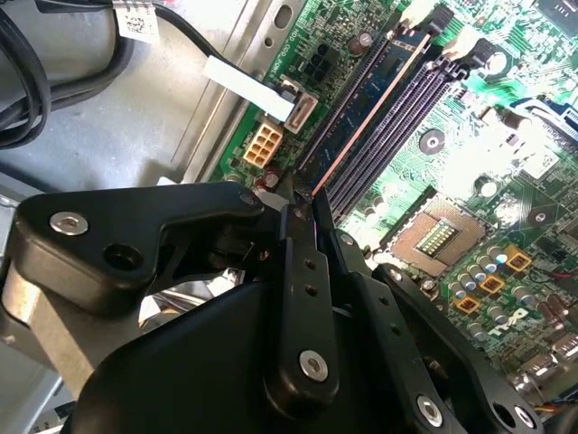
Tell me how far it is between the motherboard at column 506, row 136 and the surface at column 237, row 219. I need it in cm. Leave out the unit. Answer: 13.6
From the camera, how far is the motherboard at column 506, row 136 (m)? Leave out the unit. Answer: 0.164
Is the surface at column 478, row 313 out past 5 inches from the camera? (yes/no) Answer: Yes.
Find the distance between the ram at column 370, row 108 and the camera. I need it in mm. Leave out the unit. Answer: 143
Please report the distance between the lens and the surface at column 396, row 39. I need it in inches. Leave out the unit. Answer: 5.4
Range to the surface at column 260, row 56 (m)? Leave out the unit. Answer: 0.157
